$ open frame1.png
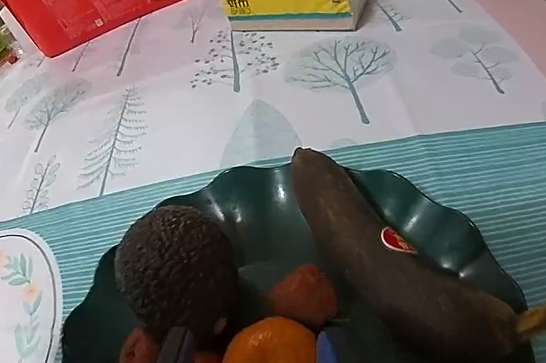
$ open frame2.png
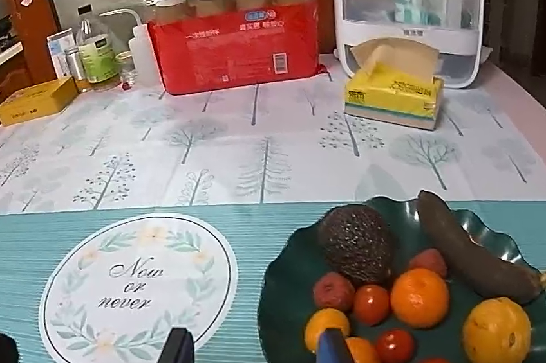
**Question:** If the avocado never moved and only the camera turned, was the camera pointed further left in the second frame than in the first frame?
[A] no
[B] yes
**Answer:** B

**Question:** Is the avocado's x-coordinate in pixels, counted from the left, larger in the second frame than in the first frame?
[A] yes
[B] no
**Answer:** A

